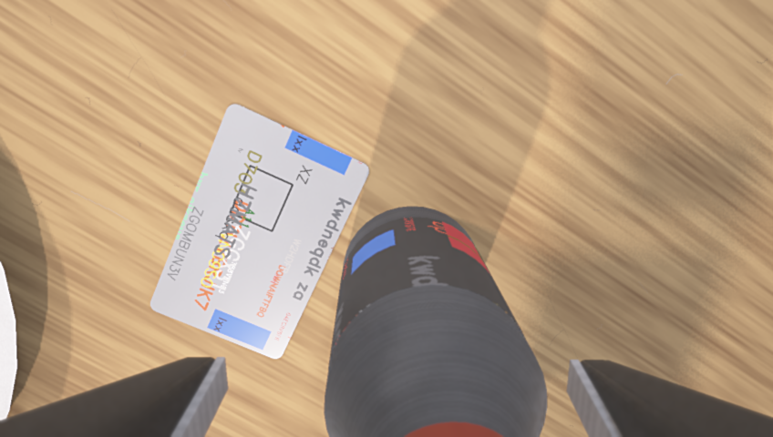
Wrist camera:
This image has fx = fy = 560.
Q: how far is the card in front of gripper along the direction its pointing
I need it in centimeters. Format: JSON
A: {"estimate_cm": 10.4}
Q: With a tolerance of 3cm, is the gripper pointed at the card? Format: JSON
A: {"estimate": false}
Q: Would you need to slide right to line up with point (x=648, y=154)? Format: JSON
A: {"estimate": true}
